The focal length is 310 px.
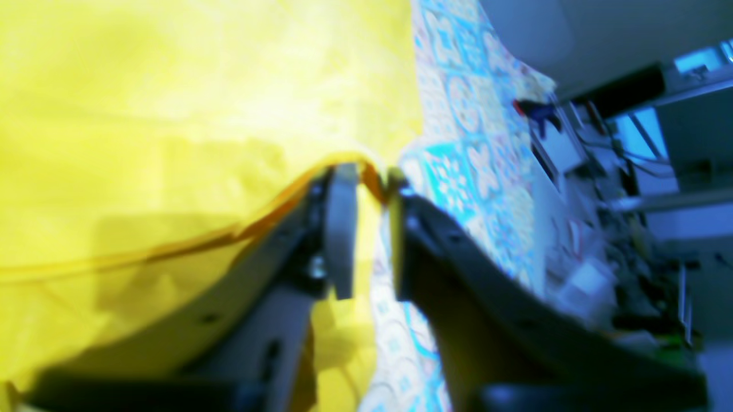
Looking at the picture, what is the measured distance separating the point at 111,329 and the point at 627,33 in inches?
27.60

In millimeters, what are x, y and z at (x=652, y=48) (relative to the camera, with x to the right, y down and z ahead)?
(449, -249, 486)

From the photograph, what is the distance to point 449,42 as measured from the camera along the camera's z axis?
416mm

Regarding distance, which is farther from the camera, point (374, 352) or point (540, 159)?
point (540, 159)

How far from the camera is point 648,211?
100.8 centimetres

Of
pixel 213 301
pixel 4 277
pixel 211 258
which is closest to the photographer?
pixel 213 301

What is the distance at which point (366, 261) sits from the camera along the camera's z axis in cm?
22.0

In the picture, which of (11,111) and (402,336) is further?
(402,336)

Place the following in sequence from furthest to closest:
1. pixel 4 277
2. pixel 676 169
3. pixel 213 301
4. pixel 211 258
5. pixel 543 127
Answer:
pixel 676 169 > pixel 543 127 > pixel 211 258 > pixel 4 277 > pixel 213 301

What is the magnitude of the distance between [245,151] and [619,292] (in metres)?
0.967

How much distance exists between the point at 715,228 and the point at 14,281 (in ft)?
7.357

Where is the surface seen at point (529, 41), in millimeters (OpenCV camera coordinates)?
(282, -287, 543)

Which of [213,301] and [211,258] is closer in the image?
[213,301]

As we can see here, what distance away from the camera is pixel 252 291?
6.5 centimetres

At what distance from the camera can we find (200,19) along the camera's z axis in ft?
0.565

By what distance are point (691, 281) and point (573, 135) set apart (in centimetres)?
120.5

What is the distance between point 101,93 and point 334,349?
17.1 cm

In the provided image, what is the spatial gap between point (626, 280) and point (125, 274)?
3.490 ft

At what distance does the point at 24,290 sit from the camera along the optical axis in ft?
0.344

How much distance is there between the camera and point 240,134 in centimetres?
17.4

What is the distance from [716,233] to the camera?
4.730 ft

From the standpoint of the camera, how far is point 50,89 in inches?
4.75

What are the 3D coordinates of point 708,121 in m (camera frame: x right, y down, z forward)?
(0.828, -0.208, 0.746)
